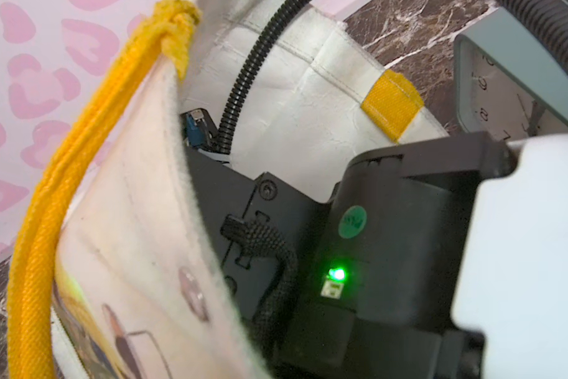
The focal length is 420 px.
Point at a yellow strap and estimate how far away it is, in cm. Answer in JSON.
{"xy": [391, 104], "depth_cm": 19.7}
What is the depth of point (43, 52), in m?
0.439
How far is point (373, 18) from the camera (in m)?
0.484
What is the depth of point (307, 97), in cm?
19.5
